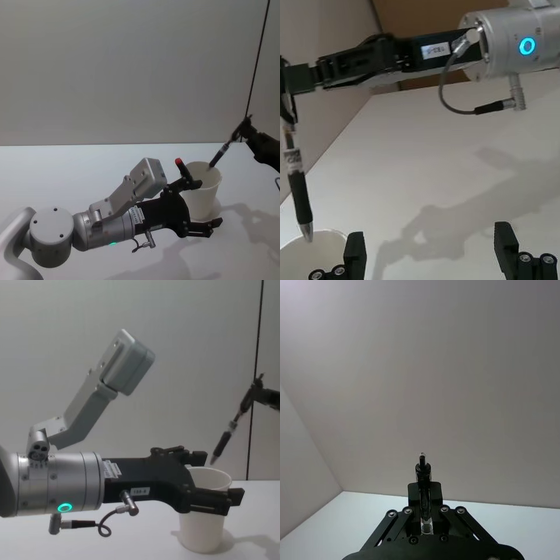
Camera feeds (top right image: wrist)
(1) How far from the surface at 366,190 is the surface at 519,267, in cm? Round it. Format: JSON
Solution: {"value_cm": 38}
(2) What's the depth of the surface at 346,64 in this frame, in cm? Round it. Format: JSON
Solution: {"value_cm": 20}
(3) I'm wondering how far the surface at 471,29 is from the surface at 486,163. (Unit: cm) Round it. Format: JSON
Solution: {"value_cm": 30}
